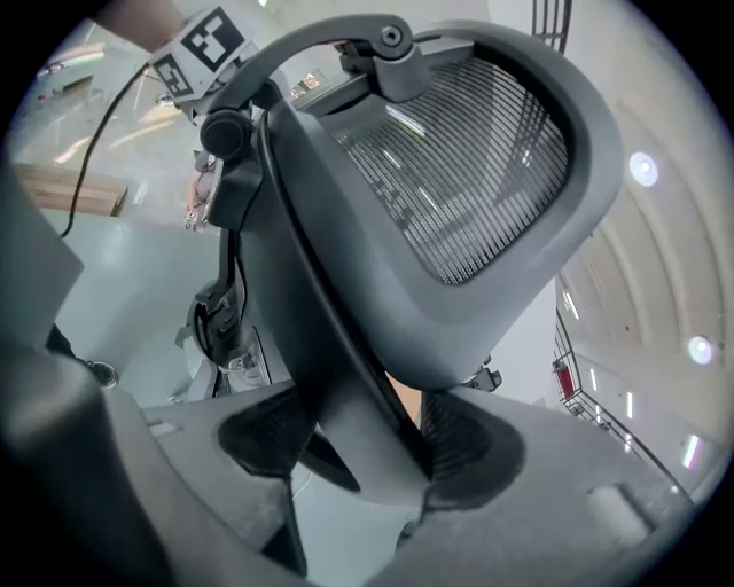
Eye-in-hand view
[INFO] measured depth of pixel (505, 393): 2558 mm
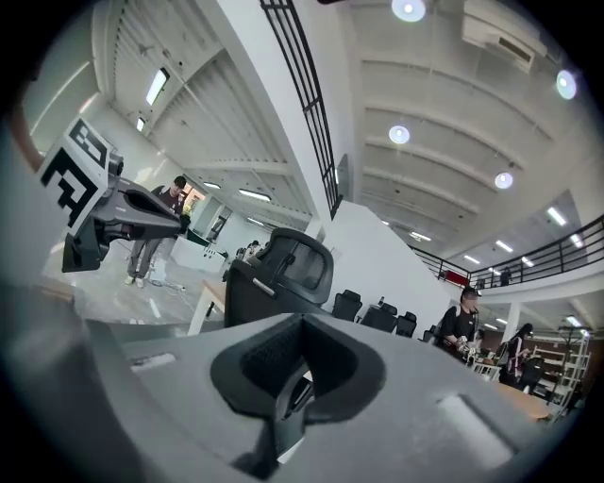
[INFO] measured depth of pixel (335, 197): 4190 mm
